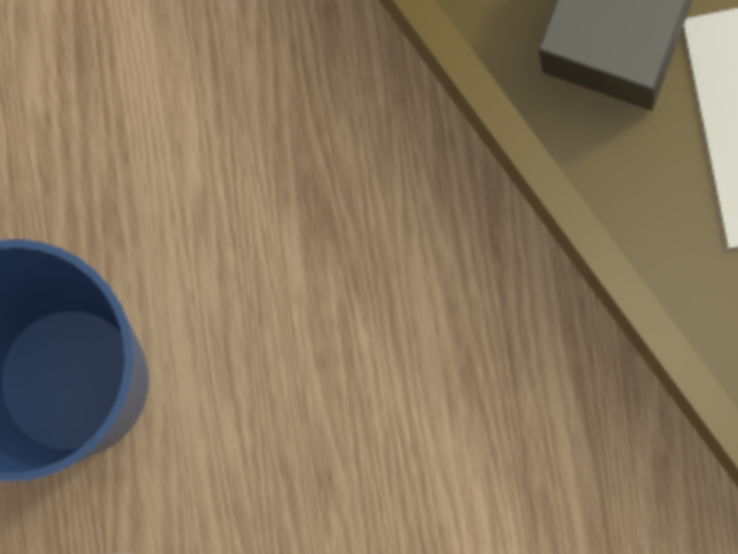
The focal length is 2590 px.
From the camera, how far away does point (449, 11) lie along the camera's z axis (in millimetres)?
995

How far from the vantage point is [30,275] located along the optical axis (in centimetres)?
94.2

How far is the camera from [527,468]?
975mm

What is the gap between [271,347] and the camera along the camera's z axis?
99.0 centimetres

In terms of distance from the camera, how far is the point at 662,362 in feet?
2.950
